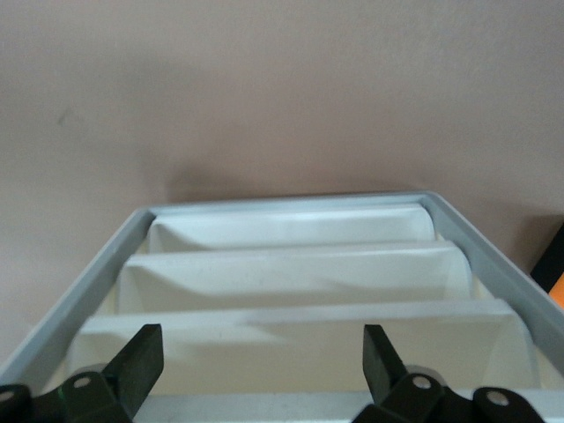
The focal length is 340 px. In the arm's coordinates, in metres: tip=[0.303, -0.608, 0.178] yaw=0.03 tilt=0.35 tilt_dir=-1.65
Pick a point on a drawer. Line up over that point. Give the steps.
Drawer: at (265, 352)
Spot straight below the gripper: (279, 204)
Error right in the picture ≈ -0.002 m
Error up in the picture ≈ -0.032 m
Picture right, in the arm's axes = (cos(yaw), sin(yaw)) = (cos(0.03), sin(0.03)) = (1.000, 0.030)
Picture up, in the arm's axes = (-sin(yaw), cos(yaw)) = (-0.030, 1.000)
Move = error right × picture right + error up × picture up = -0.002 × (1.000, 0.030) + (-0.032) × (-0.030, 1.000) = (-0.001, -0.032) m
Goal = tip + move = (0.303, -0.608) + (-0.001, -0.032) = (0.302, -0.640) m
Length of the move = √((-0.001)² + (-0.032)²) = 0.032 m
Lined up already (within 0.02 m)? 0.032 ≥ 0.02, so no
